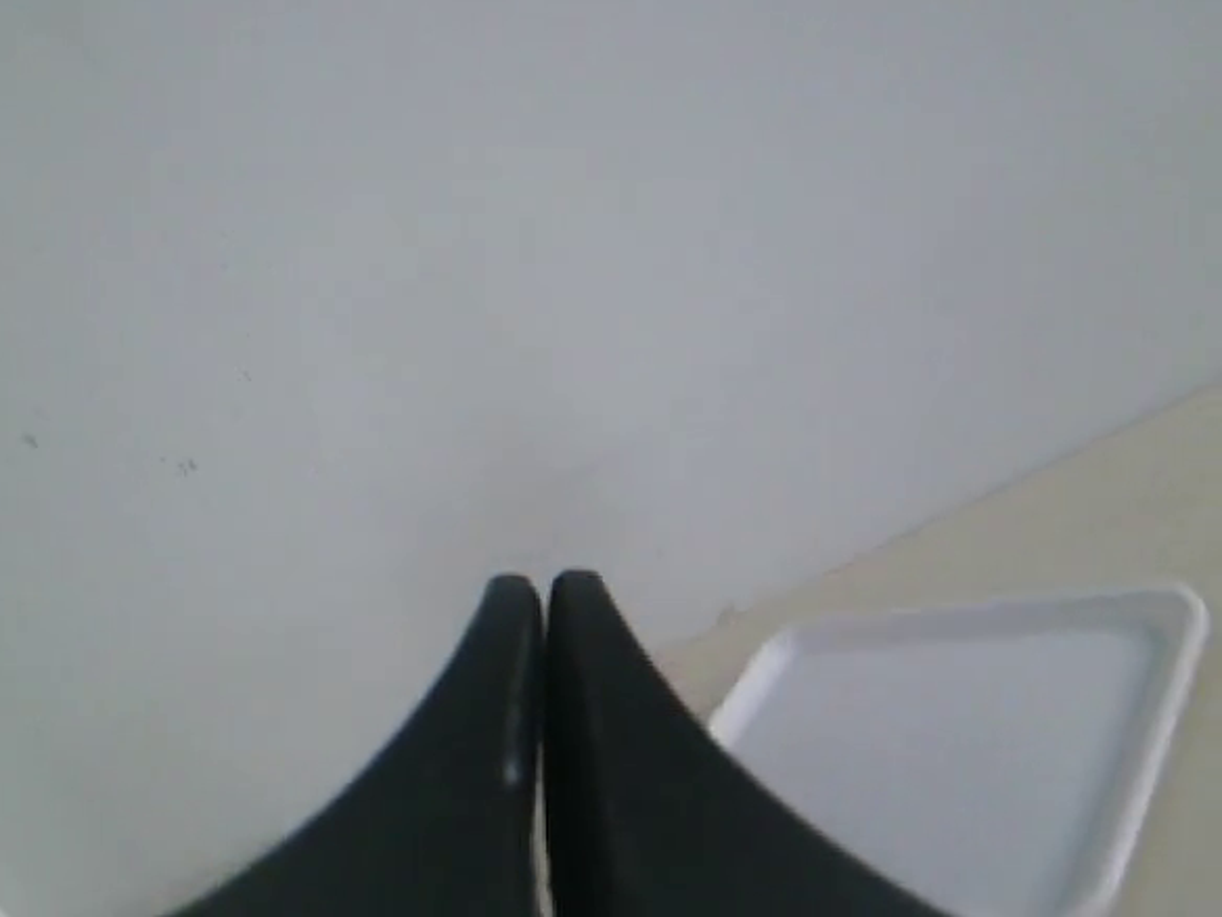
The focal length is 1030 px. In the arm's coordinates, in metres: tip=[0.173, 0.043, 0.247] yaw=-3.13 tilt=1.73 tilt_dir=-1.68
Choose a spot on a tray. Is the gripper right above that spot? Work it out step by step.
Tray: pixel (978, 748)
Where the gripper would land: below the image
Error right in the image ≈ 0.047 m
Error up in the image ≈ 0.329 m
Image right, in the arm's axes = (cos(yaw), sin(yaw)) = (cos(-3.13), sin(-3.13)) = (-1.000, -0.012)
Image up, in the arm's axes = (-sin(yaw), cos(yaw)) = (0.012, -1.000)
Move = error right × image right + error up × image up = 0.047 × (-1.000, -0.012) + 0.329 × (0.012, -1.000) = (-0.043, -0.330) m
Target = tip + move = (0.173, 0.043) + (-0.043, -0.330) = (0.130, -0.287) m
Length of the move = √((-0.043)² + (-0.330)²) = 0.333 m
Lined up (within 0.02 m)? 0.333 ≥ 0.02, so no
